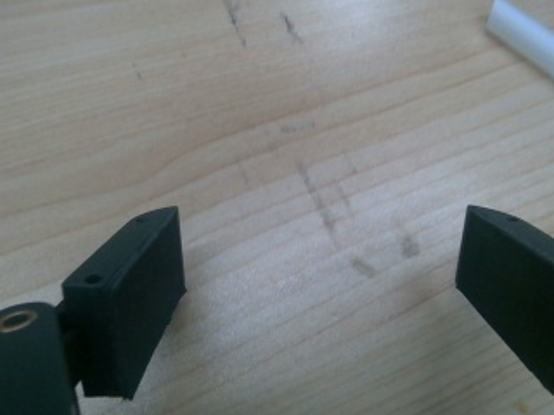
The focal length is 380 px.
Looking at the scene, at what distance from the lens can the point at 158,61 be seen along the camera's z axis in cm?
14.4

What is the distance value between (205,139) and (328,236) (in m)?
0.054

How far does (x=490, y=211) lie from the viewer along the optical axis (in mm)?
88

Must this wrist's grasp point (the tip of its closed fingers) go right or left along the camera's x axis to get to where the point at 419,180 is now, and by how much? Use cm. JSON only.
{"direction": "right", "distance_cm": 3.7}

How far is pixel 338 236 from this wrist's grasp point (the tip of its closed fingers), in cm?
1.1

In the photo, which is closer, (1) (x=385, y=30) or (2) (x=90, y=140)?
(2) (x=90, y=140)

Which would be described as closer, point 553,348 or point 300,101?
point 553,348

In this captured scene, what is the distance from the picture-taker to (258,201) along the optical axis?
12.3 centimetres

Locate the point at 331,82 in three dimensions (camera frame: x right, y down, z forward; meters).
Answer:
(0.021, -0.048, 0.143)

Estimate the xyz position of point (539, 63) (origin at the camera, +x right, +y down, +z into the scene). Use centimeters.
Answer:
(10.6, -5.9, 15.0)

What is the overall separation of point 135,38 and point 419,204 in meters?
0.125

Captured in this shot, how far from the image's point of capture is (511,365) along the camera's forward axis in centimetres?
10.6

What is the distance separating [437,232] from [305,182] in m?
0.046

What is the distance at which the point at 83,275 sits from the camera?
6.4 cm

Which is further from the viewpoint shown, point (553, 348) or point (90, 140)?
point (90, 140)

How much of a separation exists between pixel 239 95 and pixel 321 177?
1.74 inches

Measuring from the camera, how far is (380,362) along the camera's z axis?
0.105 metres

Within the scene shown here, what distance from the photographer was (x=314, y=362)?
0.105 m

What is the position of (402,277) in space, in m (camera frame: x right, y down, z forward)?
(0.039, 0.022, 0.115)

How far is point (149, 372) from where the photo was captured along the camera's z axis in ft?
0.336

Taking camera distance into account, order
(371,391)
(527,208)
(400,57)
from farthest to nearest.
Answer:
(400,57) > (527,208) > (371,391)

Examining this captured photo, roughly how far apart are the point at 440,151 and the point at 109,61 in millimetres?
128

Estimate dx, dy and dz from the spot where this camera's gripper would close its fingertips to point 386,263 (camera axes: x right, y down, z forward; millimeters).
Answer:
(22, 11, 4)

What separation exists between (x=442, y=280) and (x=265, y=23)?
12.0 centimetres

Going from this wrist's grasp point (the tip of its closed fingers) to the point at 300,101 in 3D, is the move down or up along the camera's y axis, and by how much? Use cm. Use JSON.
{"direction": "up", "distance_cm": 4.6}

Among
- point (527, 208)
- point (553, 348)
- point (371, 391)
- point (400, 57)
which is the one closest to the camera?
point (553, 348)

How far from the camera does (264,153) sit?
0.426 feet
